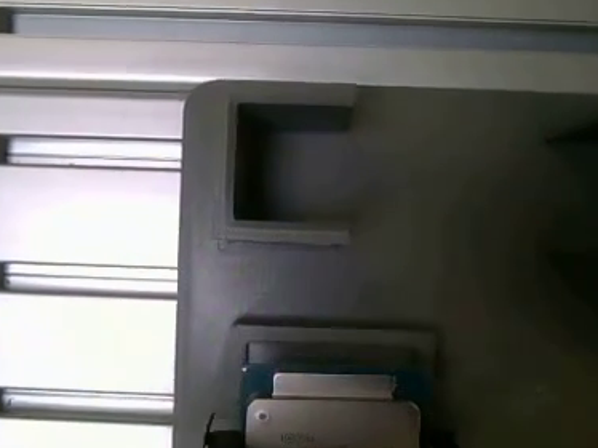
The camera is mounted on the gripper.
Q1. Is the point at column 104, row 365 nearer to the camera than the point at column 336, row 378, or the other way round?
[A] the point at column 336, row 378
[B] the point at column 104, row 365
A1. [A]

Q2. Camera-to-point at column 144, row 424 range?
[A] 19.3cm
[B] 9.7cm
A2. [A]

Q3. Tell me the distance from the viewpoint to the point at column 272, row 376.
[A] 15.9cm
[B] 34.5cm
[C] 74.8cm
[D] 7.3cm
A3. [A]

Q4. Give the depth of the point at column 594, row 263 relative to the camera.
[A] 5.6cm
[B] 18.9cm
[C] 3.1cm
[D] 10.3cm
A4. [B]

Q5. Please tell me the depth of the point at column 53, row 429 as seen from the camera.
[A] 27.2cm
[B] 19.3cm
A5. [B]

